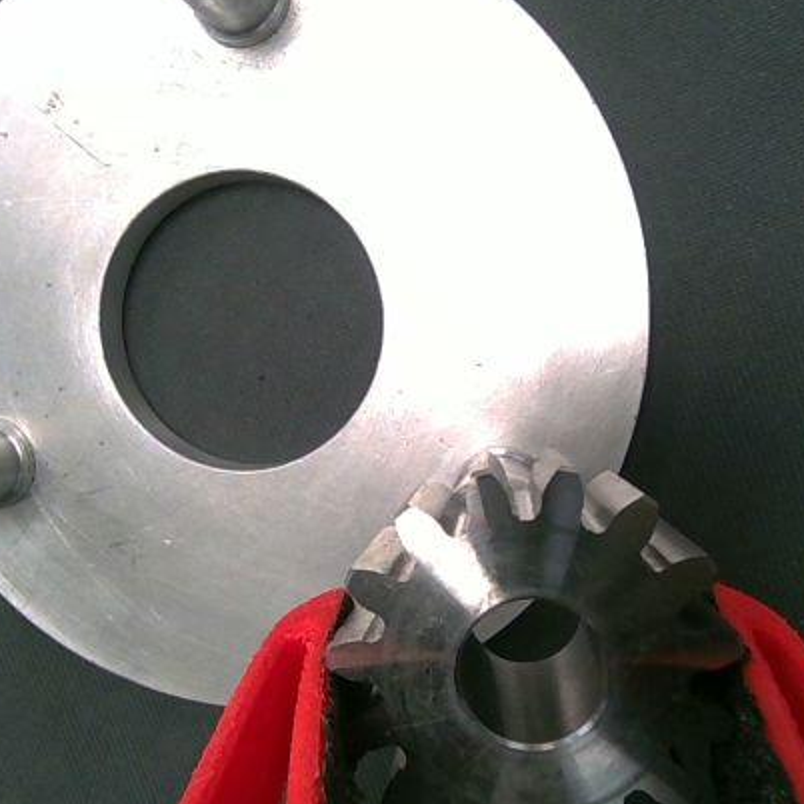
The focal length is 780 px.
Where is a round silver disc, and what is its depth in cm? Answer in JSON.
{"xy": [411, 95], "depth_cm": 12.0}
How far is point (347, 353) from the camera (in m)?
0.13
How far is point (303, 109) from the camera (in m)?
0.12
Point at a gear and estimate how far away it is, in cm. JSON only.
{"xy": [531, 631], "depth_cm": 12.5}
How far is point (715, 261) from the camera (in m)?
0.12
